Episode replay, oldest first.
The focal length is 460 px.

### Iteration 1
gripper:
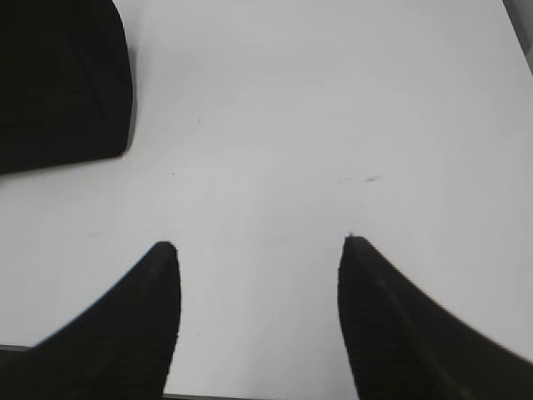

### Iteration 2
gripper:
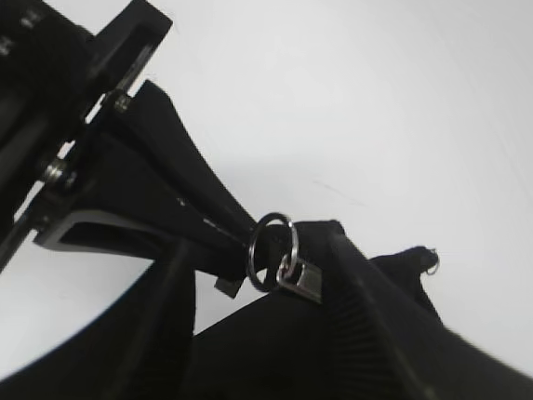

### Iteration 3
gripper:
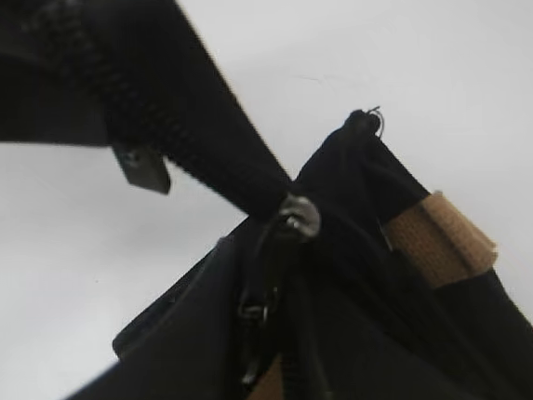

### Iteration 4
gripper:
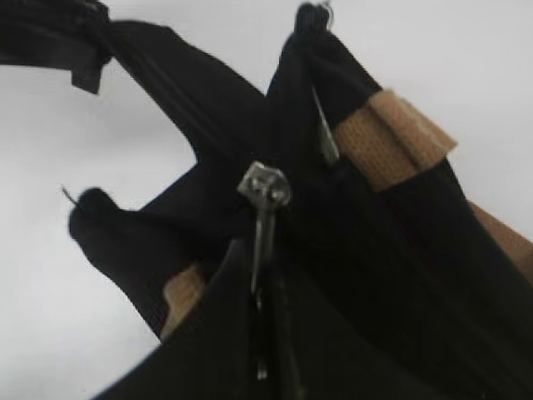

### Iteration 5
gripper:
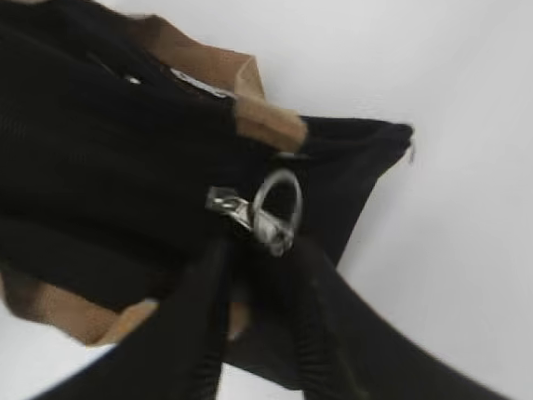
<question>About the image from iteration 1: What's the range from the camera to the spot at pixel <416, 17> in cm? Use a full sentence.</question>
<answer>The spot at pixel <416, 17> lies at roughly 52.8 cm from the camera.</answer>
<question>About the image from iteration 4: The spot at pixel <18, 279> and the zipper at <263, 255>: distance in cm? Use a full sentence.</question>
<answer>The vector from the spot at pixel <18, 279> to the zipper at <263, 255> has a length of 25.7 cm.</answer>
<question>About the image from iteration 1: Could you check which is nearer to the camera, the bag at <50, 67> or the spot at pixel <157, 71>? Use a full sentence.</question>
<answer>Comparing the bag at <50, 67> and the spot at pixel <157, 71>, the smaller distance from the camera belongs to the bag at <50, 67>.</answer>
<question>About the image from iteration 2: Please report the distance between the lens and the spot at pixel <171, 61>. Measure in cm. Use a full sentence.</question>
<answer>The z-distance from the camera to the spot at pixel <171, 61> is 40.3 cm.</answer>
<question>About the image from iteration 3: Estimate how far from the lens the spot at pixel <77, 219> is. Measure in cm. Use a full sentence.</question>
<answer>In camera coordinates, the spot at pixel <77, 219> has a depth of 30.4 cm.</answer>
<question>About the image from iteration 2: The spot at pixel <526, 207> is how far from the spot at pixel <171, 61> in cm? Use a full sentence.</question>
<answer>Taking depth into account, the spot at pixel <171, 61> and the spot at pixel <526, 207> are 37.5 cm apart.</answer>
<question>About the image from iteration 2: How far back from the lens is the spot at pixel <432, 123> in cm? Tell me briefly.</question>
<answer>The depth of the spot at pixel <432, 123> is 47.0 cm.</answer>
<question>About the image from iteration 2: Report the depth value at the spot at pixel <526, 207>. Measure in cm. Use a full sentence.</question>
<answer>Judging by eye, the spot at pixel <526, 207> is 46.2 cm from the camera.</answer>
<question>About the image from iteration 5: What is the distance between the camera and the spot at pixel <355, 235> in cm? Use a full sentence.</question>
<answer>The spot at pixel <355, 235> has a depth from the camera of 34.1 cm.</answer>
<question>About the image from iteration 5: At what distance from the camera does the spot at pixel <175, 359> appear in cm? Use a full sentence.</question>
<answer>From the lens, the spot at pixel <175, 359> is about 7.5 cm away.</answer>
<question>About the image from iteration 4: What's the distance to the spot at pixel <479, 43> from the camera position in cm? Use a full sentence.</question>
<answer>The estimated depth of the spot at pixel <479, 43> from the camera is 35.9 cm.</answer>
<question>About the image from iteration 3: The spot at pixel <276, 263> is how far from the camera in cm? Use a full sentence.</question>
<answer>The camera sees the spot at pixel <276, 263> at a depth of 9.8 cm.</answer>
